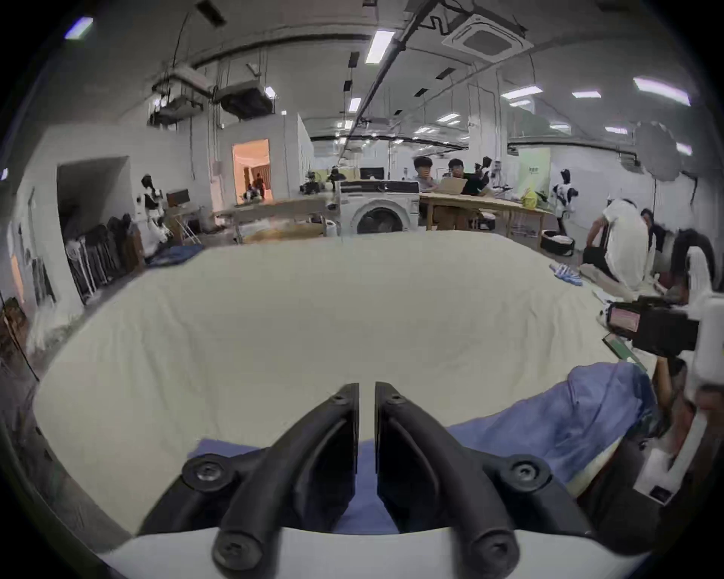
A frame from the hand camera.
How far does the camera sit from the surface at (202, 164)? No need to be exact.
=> Roughly 3920 millimeters from the viewpoint.
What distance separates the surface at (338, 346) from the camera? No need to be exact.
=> About 346 millimeters from the camera.
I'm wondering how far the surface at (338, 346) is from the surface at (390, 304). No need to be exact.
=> roughly 165 millimeters
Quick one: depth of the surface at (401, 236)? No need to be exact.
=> Maybe 1026 millimeters.
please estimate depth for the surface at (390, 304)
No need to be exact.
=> It's roughly 462 millimeters from the lens.
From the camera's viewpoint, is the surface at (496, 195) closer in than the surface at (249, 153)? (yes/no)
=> Yes
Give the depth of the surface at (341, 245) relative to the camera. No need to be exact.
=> 893 millimeters or so.
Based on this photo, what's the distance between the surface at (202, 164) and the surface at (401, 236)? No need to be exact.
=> approx 6023 millimeters
